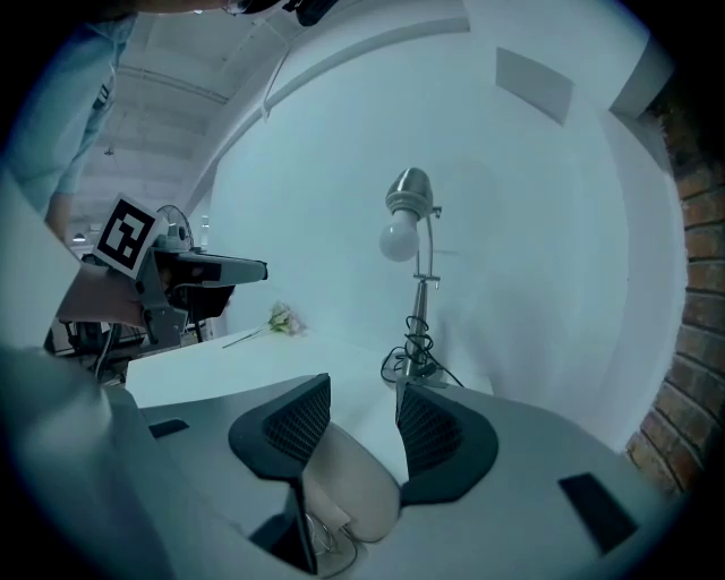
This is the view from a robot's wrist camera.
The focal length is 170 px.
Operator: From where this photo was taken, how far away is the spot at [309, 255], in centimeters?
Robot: Maybe 60.0 cm.
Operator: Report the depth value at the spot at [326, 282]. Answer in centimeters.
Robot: It's 57.2 cm away.
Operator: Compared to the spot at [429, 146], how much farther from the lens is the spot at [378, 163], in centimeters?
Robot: That's about 7.5 cm.
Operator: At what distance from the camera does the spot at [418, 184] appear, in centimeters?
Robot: It's 17.4 cm away.
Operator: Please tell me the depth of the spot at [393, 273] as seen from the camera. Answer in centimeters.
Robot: I'd say 45.8 cm.
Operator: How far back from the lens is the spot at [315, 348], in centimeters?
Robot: Looks like 50.0 cm.
